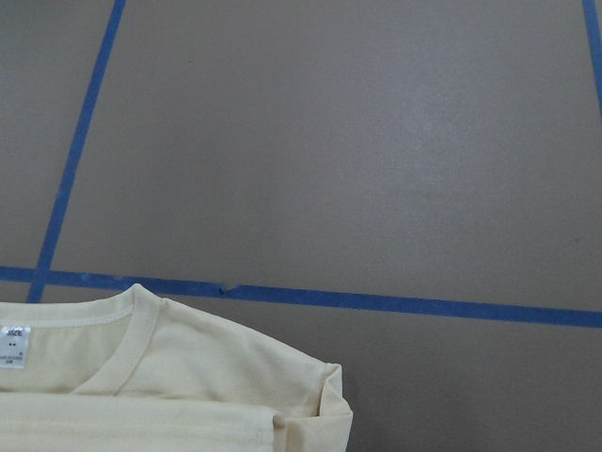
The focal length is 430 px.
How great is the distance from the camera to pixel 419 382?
0.865ft

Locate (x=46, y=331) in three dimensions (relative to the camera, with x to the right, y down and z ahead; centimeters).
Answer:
(-16.3, 6.8, 27.6)

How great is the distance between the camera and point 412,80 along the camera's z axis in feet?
1.11

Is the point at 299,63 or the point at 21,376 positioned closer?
the point at 21,376

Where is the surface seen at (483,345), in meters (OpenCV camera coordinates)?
(0.112, 0.074, 0.269)

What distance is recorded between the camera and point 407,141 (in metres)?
0.32

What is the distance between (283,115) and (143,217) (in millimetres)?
129

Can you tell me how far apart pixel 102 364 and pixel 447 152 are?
10.76 inches

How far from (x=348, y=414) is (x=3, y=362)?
214 mm

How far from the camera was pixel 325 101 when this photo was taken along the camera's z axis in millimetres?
337

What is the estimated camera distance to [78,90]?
1.160ft

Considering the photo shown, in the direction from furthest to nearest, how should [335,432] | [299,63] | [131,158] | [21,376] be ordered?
[299,63], [131,158], [21,376], [335,432]

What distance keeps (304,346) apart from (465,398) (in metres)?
0.10

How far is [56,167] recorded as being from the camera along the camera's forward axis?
330 mm

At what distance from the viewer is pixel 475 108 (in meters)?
0.33

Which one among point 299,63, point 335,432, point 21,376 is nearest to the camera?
point 335,432

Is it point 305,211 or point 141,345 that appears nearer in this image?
point 141,345

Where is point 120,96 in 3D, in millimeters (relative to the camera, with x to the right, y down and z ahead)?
(-146, -103, 349)

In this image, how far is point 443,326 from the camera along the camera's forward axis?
27.4 centimetres

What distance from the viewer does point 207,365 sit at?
0.895 ft

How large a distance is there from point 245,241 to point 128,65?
18.7 centimetres

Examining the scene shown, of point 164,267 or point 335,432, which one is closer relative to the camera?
point 335,432

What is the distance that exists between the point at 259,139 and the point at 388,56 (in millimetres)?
126
